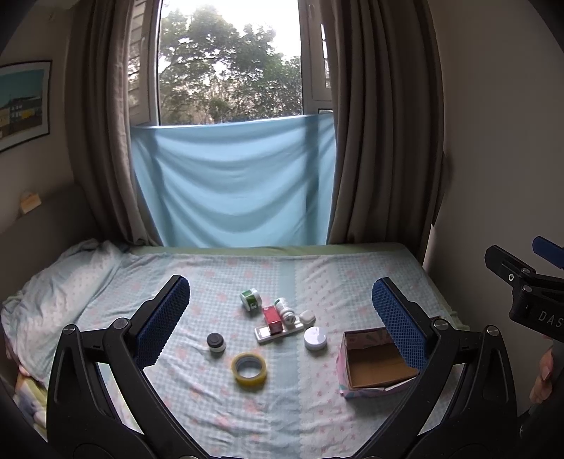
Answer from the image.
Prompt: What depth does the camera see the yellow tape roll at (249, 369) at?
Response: 0.509 m

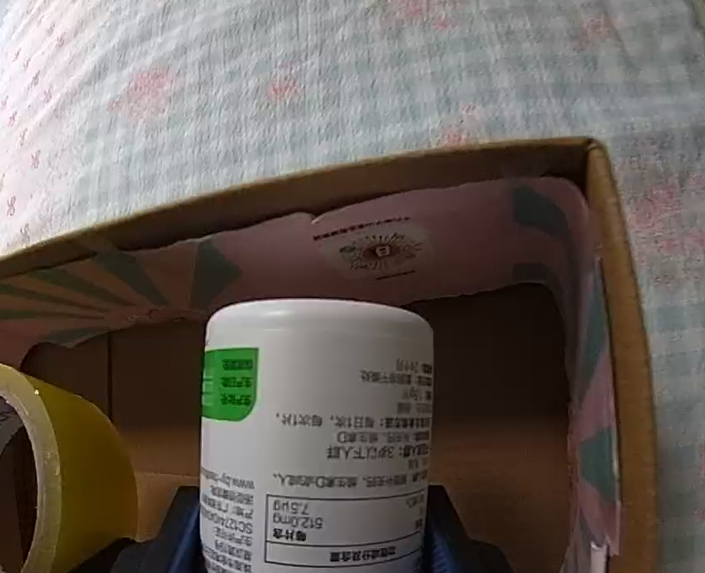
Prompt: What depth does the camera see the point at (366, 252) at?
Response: 0.147 m

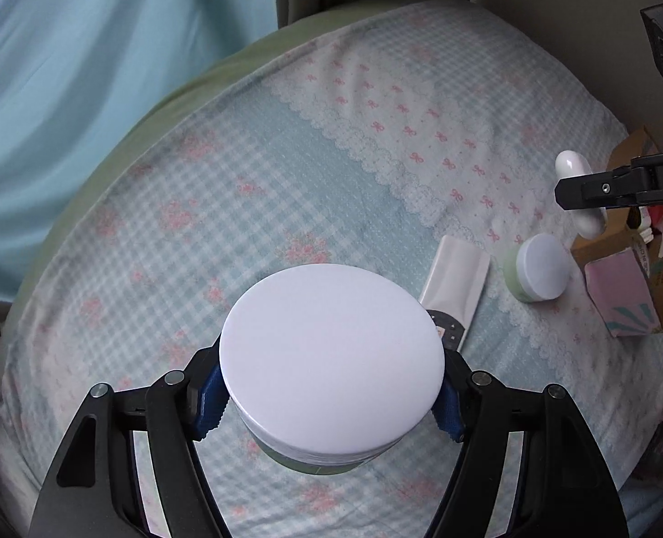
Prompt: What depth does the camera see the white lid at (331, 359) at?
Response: 0.076 m

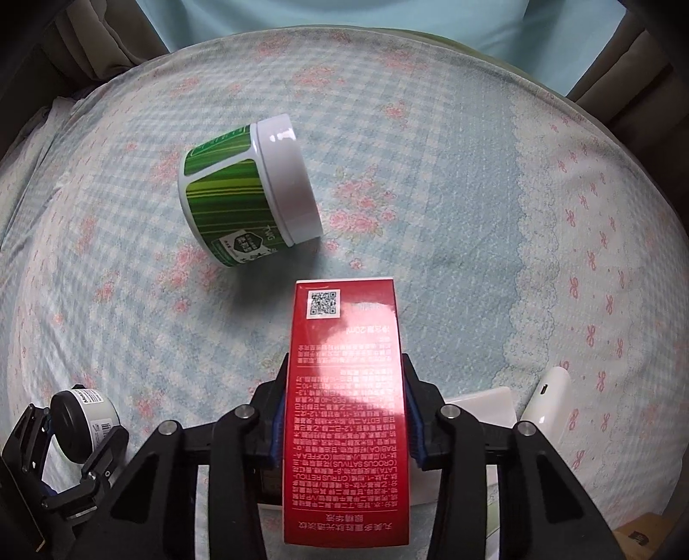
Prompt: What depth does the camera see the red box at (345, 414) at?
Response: 0.080 m

